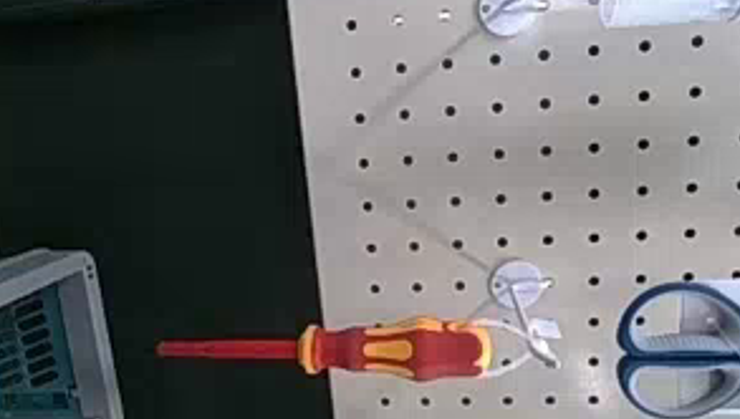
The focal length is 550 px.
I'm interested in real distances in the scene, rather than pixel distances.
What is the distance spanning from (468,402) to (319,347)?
151 millimetres

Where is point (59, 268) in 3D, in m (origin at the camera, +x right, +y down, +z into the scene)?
(-0.163, 0.031, 0.285)

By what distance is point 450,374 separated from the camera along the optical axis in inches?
11.12

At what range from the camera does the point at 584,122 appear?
335 mm

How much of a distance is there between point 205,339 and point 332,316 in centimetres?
10.9

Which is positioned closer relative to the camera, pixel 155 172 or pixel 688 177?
pixel 688 177

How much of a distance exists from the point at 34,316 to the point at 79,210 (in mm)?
119

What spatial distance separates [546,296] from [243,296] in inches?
8.53

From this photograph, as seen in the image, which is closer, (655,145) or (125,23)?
(655,145)

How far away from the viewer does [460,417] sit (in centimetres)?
39.0

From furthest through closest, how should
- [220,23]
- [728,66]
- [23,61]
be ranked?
1. [23,61]
2. [220,23]
3. [728,66]

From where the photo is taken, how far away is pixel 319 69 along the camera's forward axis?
351mm

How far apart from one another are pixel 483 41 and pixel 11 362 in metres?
0.341

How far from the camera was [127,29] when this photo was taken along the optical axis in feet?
1.250

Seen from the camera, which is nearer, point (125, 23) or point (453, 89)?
point (453, 89)

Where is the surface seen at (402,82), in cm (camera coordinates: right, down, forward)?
(2.1, -8.0, 34.5)

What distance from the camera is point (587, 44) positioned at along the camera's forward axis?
1.068ft

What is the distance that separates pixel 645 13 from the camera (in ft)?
0.769

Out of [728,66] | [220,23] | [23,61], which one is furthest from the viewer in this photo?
[23,61]

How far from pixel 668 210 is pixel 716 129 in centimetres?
5.5

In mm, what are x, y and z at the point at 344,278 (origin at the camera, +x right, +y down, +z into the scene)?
(-17, 48, 379)

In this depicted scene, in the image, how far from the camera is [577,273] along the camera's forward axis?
14.03 inches

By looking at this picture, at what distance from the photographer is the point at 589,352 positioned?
36.7 centimetres
